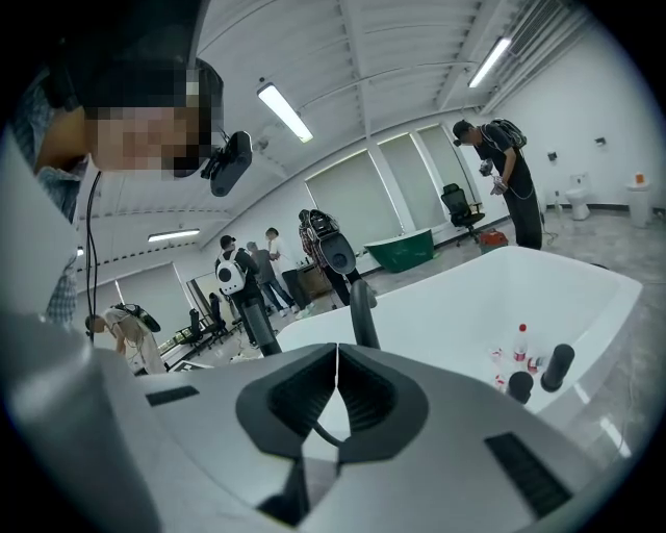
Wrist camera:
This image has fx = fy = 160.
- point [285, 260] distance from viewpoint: 118.5 inches.
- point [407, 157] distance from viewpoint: 114.0 inches.
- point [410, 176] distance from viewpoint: 117.7 inches.
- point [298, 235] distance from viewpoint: 145.7 inches.
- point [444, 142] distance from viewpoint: 100.3 inches.
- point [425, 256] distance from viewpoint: 104.4 inches.
